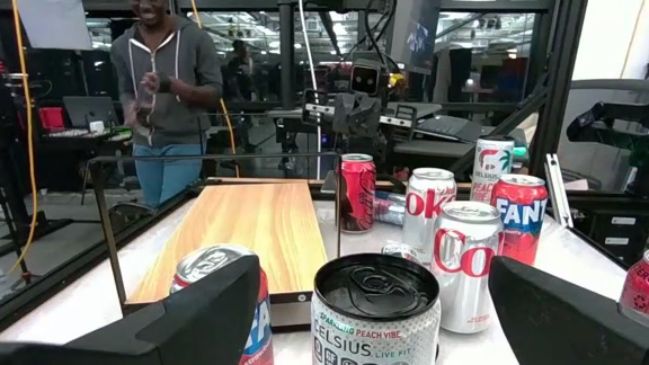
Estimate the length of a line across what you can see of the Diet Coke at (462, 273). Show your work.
Real size: about 12.7 cm
Opposite edges: (455, 332), (473, 201)
Size in pixels = sqrt((473 - 455)^2 + (332 - 201)^2) = 132 px
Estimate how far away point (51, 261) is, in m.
2.25
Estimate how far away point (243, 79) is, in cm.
335.5
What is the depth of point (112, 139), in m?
1.92
